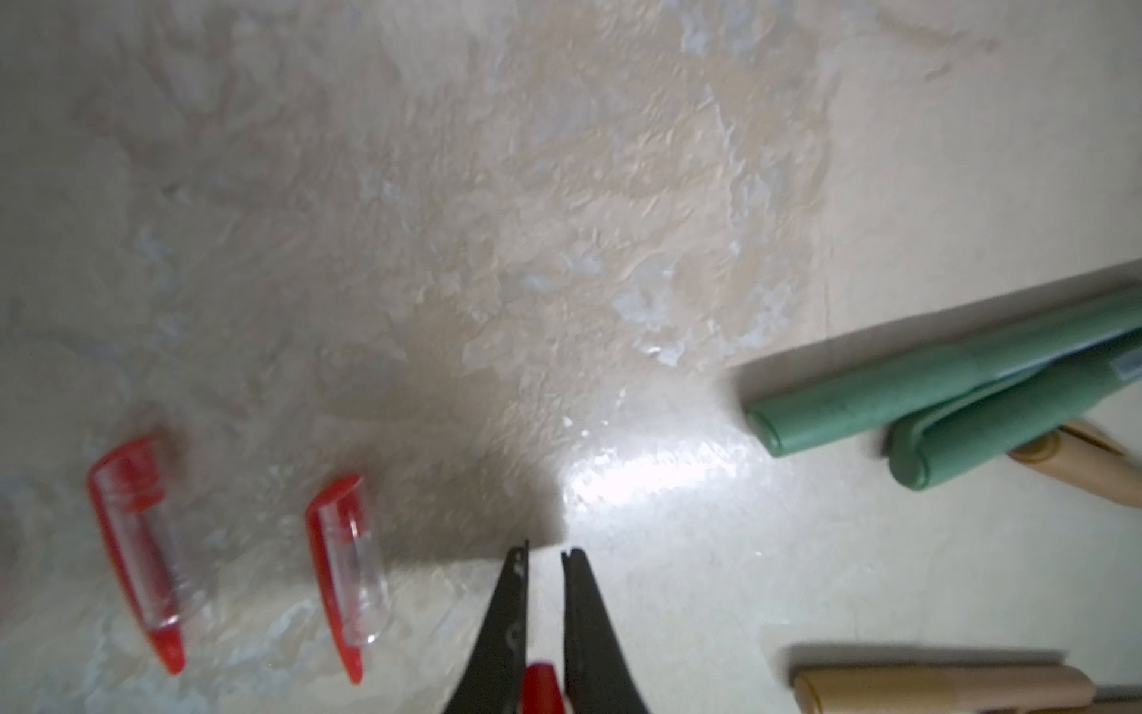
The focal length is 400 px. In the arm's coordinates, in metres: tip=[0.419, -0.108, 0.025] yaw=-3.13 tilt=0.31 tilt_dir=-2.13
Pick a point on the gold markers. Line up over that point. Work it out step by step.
Gold markers: at (926, 683)
Spot straight below the gripper: (539, 550)
Error right in the picture ≈ 0.132 m
Error up in the picture ≈ -0.063 m
Picture right, in the arm's axes = (cos(yaw), sin(yaw)) = (cos(-3.13), sin(-3.13)) = (-1.000, -0.012)
Picture up, in the arm's axes = (-sin(yaw), cos(yaw)) = (0.012, -1.000)
Move = error right * picture right + error up * picture up = 0.132 * (-1.000, -0.012) + (-0.063) * (0.012, -1.000) = (-0.133, 0.061) m
Goal = tip + move = (0.419, -0.108) + (-0.133, 0.061) = (0.286, -0.047) m
Length of the move = sqrt((-0.133)^2 + 0.061^2) = 0.146 m
Lined up before moving (within 0.02 m)? 0.146 >= 0.02, so no
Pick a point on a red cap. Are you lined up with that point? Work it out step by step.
Red cap: at (542, 685)
Spot straight below the gripper: (539, 550)
Error right in the picture ≈ -0.006 m
Error up in the picture ≈ 0.012 m, after correcting for the viewing angle (in raw pixels, the point is below the landing spot)
Picture right, in the arm's axes = (cos(yaw), sin(yaw)) = (cos(-3.13), sin(-3.13)) = (-1.000, -0.012)
Picture up, in the arm's axes = (-sin(yaw), cos(yaw)) = (0.012, -1.000)
Move = error right * picture right + error up * picture up = -0.006 * (-1.000, -0.012) + 0.012 * (0.012, -1.000) = (0.006, -0.012) m
Goal = tip + move = (0.419, -0.108) + (0.006, -0.012) = (0.425, -0.120) m
Length of the move = sqrt(0.006^2 + (-0.012)^2) = 0.013 m
Lined up (within 0.02 m)? 0.013 < 0.02, so yes
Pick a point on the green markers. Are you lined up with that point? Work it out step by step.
Green markers: at (926, 395)
Spot straight below the gripper: (539, 550)
Error right in the picture ≈ 0.095 m
Error up in the picture ≈ 0.038 m
Picture right, in the arm's axes = (cos(yaw), sin(yaw)) = (cos(-3.13), sin(-3.13)) = (-1.000, -0.012)
Picture up, in the arm's axes = (-sin(yaw), cos(yaw)) = (0.012, -1.000)
Move = error right * picture right + error up * picture up = 0.095 * (-1.000, -0.012) + 0.038 * (0.012, -1.000) = (-0.095, -0.039) m
Goal = tip + move = (0.419, -0.108) + (-0.095, -0.039) = (0.324, -0.147) m
Length of the move = sqrt((-0.095)^2 + (-0.039)^2) = 0.103 m
Lined up (within 0.02 m)? 0.103 >= 0.02, so no
